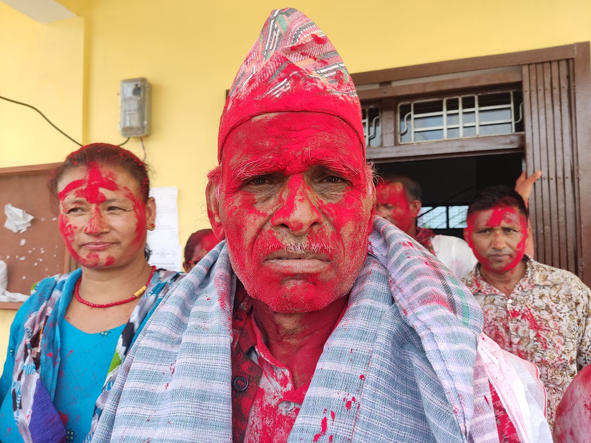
Q: Of the red bead necklace at pixel 113,303 and the nepali dhaka topi cap at pixel 291,76, which has the smaller depth?
A: nepali dhaka topi cap
Q: camera to the electric meter box at pixel 135,107 distance pls
Use mm. Digits only.
A: 1691
Q: Answer this for the image: the surface at 403,261 closer to the camera than the surface at 6,145?
A: yep
Q: How far is the surface at 72,191 from where the picture was taken, in mm? Digits only.
A: 882
Q: Quick one: depth of the surface at 129,293, in mm? Digits only.
A: 909
Q: Based on this photo, what's the distance between the red bead necklace at pixel 113,303 and the electric meter box at pixel 135,107, in mm? Digits only.
A: 956
